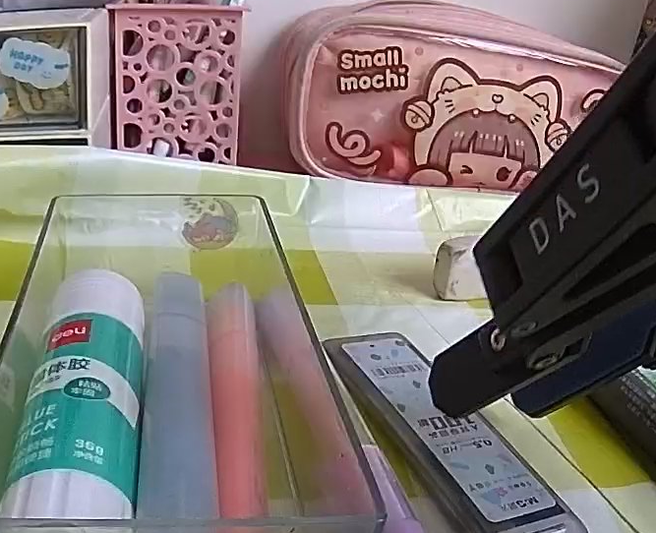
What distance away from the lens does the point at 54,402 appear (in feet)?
0.467

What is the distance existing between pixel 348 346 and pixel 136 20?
22.7cm

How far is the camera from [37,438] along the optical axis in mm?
132

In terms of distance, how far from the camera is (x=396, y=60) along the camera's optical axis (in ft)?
1.234

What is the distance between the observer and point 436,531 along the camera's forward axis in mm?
172

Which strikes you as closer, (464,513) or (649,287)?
(649,287)

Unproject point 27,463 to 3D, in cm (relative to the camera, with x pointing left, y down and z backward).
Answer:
(5.6, 3.7, -12.6)

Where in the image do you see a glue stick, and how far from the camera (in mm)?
(77, 420), 138 mm

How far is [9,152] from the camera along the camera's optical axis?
0.921 ft

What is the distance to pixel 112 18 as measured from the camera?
363 millimetres

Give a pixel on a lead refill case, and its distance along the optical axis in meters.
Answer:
[455, 449], 0.191 meters

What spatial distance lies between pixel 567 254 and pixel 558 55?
1.026 feet

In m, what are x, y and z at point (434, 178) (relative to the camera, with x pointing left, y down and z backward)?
(-0.060, -0.049, -0.407)

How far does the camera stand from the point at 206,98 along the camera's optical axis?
39.5 centimetres

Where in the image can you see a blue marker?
(177, 410)

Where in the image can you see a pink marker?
(303, 390)

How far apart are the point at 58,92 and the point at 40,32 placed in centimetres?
2.7

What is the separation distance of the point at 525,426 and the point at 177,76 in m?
0.266

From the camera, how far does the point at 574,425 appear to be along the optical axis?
0.224 metres

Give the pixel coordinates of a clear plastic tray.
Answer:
(13,381)

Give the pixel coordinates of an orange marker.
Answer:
[236,400]
